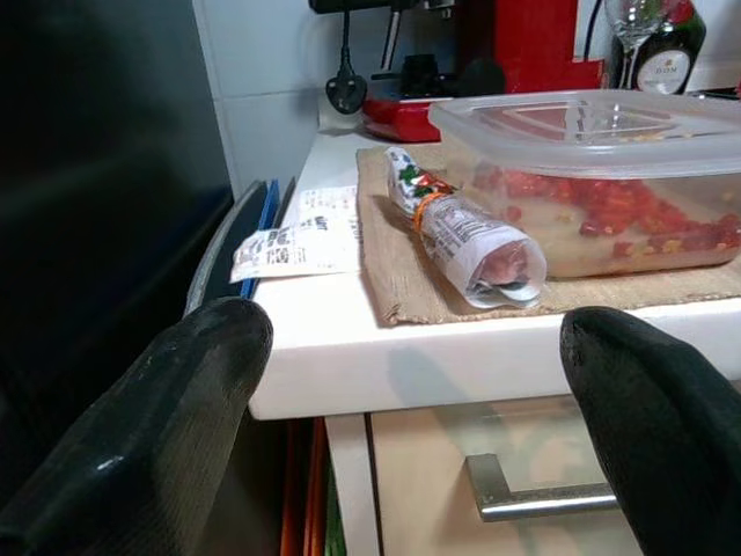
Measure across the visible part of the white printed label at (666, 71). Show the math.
True span ≈ 6.0 cm
Opposite edges: (639, 71), (688, 71)
Apparent span = 688 - 639 = 49 px
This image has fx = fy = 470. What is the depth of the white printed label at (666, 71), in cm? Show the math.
Distance from the camera = focal length * true span / apparent span = 470 * 6.0 / 49 = 57.6 cm
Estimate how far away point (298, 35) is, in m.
0.66
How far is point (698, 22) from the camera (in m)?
0.56
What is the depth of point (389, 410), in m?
0.21
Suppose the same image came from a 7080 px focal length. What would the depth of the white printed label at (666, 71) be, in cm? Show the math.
Distance from the camera = focal length * true span / apparent span = 7080 * 6.0 / 49 = 866.9 cm
